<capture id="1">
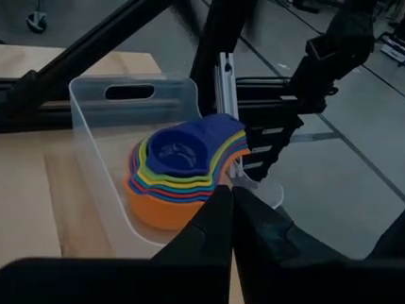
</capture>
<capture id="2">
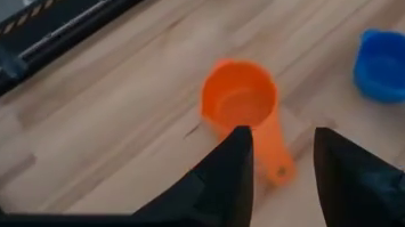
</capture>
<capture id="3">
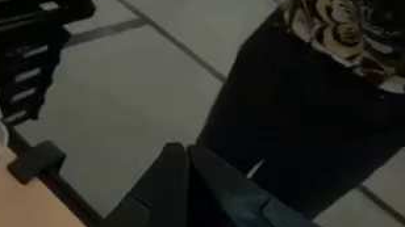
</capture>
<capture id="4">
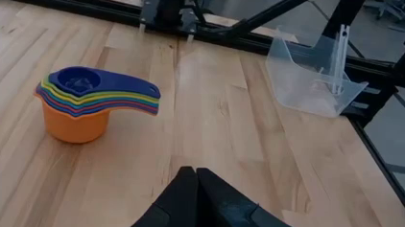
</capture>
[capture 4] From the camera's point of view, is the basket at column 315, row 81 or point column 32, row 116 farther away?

the basket at column 315, row 81

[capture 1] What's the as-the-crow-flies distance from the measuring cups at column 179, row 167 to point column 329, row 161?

2005 mm

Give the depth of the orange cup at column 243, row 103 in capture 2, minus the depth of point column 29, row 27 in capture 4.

-137 mm

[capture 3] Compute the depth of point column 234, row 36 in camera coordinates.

2990 mm

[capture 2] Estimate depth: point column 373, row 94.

415 mm

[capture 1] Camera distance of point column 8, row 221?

256 mm

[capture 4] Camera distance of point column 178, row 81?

555 mm

